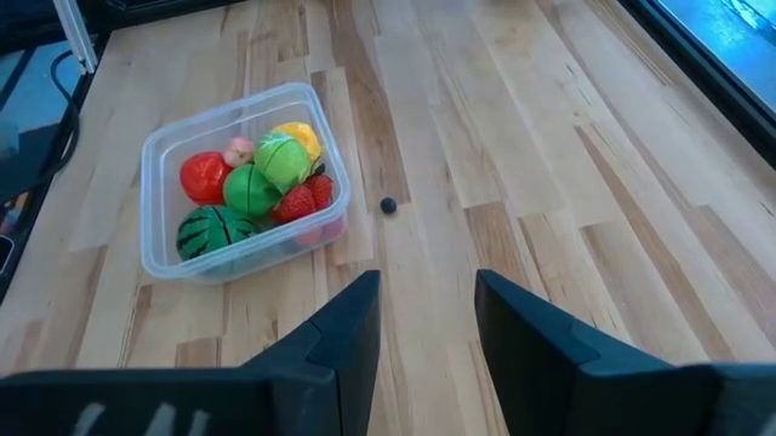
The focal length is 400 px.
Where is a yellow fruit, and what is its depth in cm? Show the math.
Location: (308, 137)
Edges: (285, 123), (321, 153)
Span in pixels = √((321 - 285)² + (153 - 123)²) = 47 px
Physical span ≈ 4.6 cm
Depth = focal length × physical span / span in pixels = 400 × 4.6 / 47 = 39.1 cm
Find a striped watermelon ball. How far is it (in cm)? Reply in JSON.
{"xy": [216, 225], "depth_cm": 32.0}
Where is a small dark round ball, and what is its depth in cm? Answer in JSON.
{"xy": [386, 204], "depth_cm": 37.9}
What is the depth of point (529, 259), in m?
0.34
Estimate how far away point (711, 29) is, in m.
0.45
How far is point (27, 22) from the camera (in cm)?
67.1
